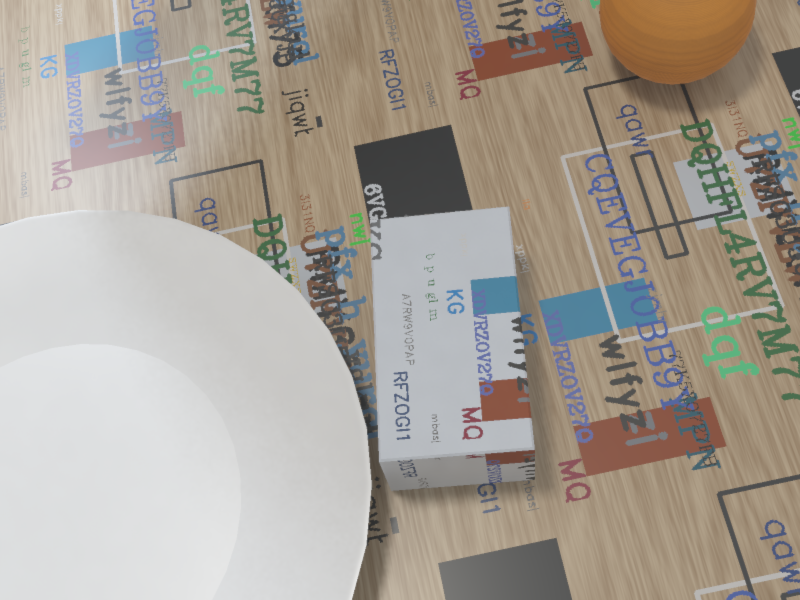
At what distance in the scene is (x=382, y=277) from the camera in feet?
1.409

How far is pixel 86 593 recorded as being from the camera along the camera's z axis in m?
0.422

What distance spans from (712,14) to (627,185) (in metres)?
0.079

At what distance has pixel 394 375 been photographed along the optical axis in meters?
0.410

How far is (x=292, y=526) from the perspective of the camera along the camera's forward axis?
1.365 ft

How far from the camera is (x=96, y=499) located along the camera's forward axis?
1.438 ft

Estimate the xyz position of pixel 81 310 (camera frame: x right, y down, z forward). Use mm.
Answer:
(-137, 5, 473)

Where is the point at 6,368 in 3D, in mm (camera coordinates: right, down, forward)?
(-168, 29, 469)

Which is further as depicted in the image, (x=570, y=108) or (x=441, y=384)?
(x=570, y=108)

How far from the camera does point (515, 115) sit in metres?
0.502

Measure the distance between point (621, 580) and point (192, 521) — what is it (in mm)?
166

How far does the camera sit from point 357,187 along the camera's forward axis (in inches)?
19.47

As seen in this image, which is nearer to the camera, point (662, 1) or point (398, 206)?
point (662, 1)

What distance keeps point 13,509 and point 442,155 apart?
0.237 m

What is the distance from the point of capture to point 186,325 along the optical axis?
0.463m

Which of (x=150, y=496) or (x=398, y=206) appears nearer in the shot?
(x=150, y=496)

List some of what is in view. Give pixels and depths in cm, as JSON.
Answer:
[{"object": "box", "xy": [449, 351], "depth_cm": 41.2}]

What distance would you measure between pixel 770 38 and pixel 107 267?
0.317 metres
